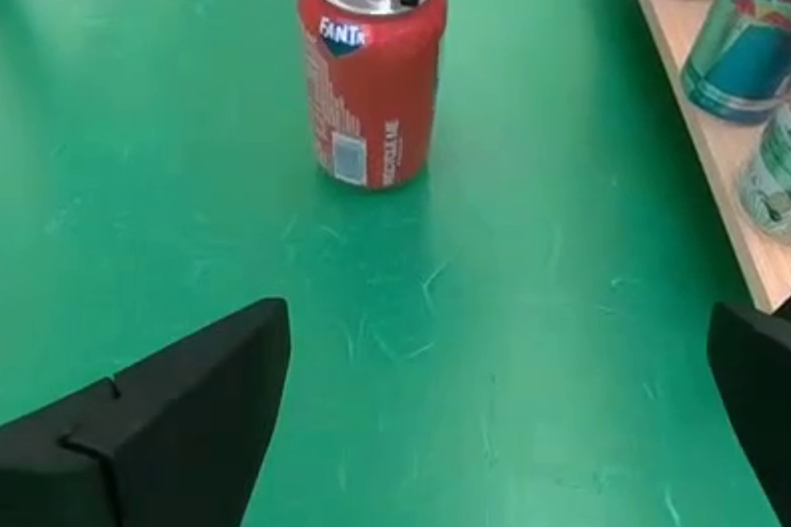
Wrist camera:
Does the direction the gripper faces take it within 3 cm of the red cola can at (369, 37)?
No.
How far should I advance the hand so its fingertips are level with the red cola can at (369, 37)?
18.6 cm.
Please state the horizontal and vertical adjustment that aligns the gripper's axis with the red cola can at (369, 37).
4.1 cm to the left; 3.1 cm up.
